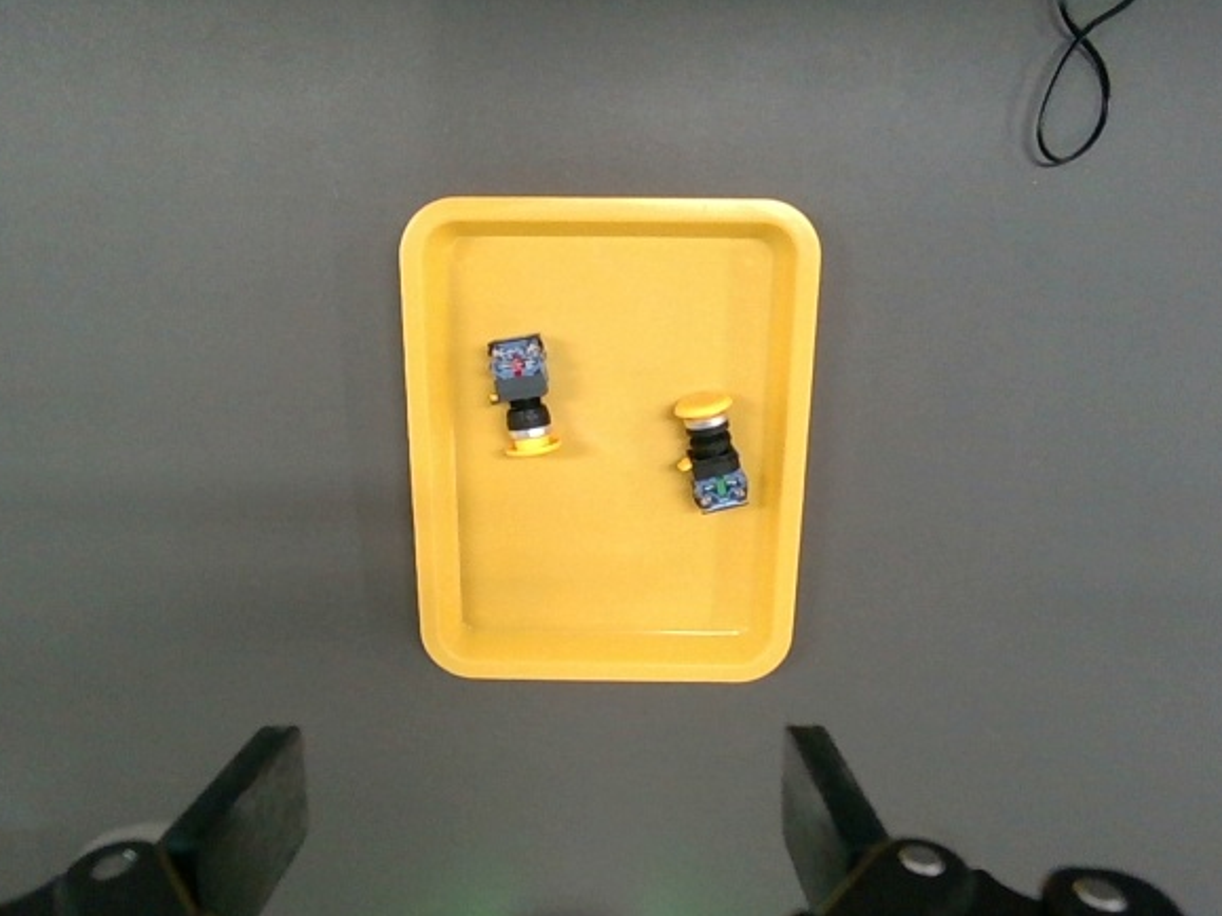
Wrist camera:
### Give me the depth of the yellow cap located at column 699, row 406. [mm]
It's about 532 mm away.

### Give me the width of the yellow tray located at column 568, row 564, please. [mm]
About 264 mm across.

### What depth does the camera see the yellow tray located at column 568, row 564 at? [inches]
Its depth is about 23.5 in.

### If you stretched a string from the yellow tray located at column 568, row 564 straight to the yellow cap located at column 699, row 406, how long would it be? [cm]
Around 15.4 cm.

